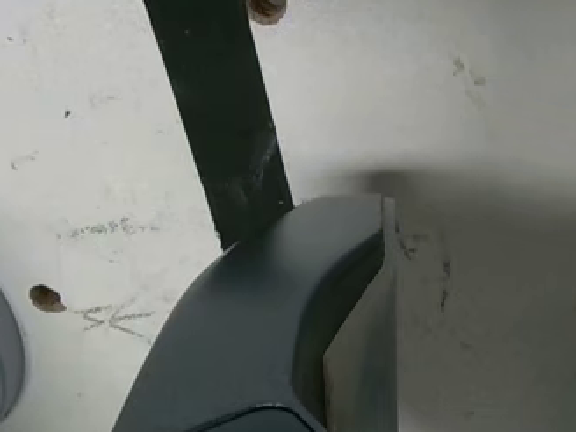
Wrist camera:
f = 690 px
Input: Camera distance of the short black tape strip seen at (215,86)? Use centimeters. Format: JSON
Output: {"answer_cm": 15.1}
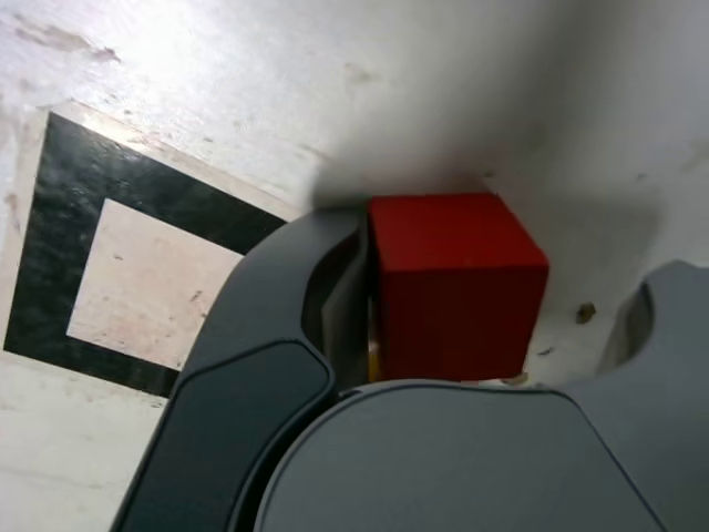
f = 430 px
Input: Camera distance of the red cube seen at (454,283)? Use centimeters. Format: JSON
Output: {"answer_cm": 10.2}
